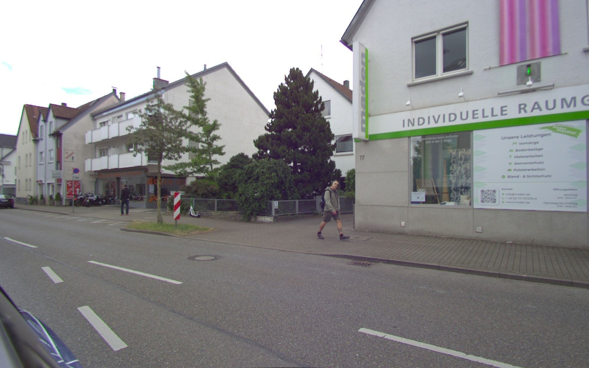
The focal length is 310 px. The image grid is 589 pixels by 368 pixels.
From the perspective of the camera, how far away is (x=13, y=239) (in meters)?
9.92

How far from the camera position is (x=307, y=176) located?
606 inches

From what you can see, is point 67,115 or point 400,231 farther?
point 67,115

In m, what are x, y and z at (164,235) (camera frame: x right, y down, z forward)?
(-4.48, 1.83, 10.92)

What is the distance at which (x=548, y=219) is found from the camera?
759 centimetres

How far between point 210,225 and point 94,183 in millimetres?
26238

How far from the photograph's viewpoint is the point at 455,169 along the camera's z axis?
996 centimetres

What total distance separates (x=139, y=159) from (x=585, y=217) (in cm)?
2528

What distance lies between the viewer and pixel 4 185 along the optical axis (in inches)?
1919

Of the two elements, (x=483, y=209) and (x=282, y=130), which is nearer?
(x=483, y=209)

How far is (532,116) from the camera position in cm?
785

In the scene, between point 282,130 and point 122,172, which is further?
point 122,172

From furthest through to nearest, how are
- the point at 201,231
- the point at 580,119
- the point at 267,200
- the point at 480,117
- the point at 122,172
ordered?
1. the point at 122,172
2. the point at 267,200
3. the point at 201,231
4. the point at 480,117
5. the point at 580,119

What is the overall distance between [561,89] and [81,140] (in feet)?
123

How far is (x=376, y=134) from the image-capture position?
10431 mm

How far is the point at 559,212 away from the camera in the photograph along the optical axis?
24.6 ft

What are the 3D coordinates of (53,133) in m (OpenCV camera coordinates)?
(-25.44, -5.21, 32.93)

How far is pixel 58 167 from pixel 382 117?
115ft

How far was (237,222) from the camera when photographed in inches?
553

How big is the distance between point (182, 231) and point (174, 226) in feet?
4.43

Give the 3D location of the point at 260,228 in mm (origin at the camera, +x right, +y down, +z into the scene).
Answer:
(-1135, 1704, 11816)

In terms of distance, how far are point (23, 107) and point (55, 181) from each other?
584 inches

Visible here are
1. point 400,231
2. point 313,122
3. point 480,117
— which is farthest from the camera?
point 313,122
